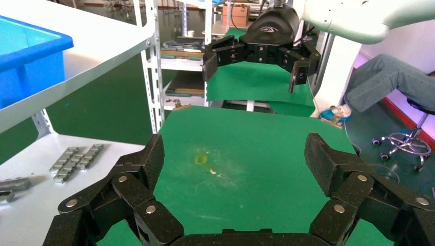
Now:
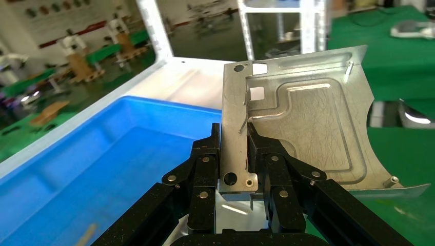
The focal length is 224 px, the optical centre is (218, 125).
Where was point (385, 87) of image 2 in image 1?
[251, 87]
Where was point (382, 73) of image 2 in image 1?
[249, 73]
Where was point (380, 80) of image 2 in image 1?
[248, 79]
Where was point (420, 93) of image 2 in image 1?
[275, 94]
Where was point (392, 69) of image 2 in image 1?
[256, 71]
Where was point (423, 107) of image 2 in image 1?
[277, 107]
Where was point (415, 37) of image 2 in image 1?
hidden
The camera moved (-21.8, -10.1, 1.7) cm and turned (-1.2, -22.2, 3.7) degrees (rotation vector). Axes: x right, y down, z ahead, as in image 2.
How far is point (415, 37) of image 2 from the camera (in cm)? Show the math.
In image 1: hidden, so can't triangulate
Estimated depth ≈ 141.9 cm
